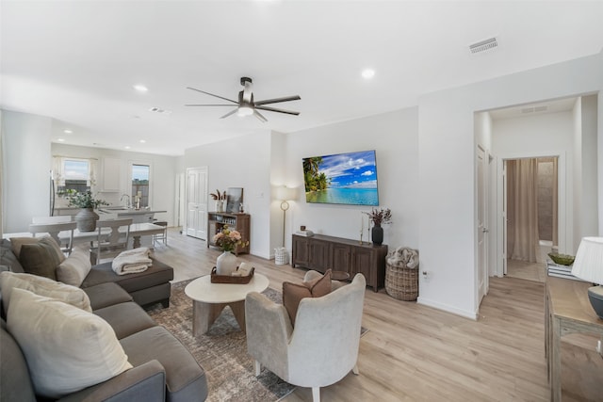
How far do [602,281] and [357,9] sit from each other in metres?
2.26

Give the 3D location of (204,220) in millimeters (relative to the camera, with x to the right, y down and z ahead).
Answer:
(-2819, 578, 7359)

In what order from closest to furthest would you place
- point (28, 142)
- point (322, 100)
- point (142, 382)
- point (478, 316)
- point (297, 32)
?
1. point (142, 382)
2. point (297, 32)
3. point (478, 316)
4. point (322, 100)
5. point (28, 142)

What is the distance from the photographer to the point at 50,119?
4688 millimetres

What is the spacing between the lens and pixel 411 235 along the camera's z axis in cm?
382

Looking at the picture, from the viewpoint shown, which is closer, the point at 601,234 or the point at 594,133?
the point at 601,234

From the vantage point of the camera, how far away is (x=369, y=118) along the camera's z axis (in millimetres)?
4273

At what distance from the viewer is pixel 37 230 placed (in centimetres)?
337

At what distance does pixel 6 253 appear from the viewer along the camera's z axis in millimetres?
2020

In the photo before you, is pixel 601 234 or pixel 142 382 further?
pixel 601 234

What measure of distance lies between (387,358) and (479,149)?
2755mm

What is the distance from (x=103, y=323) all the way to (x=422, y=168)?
3460mm

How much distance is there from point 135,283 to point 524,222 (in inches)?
290

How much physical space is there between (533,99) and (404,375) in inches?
117

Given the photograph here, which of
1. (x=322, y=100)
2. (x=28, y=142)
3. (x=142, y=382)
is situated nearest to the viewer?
(x=142, y=382)

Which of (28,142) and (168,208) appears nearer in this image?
(28,142)

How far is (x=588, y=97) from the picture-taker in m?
2.94

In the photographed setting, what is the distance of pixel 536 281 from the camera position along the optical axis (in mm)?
4184

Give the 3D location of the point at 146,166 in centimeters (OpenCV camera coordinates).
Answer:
(-561, -126, 913)

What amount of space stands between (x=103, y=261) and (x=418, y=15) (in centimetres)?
566

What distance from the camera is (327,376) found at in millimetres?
1700

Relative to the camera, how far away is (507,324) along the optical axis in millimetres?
2834

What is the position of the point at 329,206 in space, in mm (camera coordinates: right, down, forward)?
(533, 108, 4832)
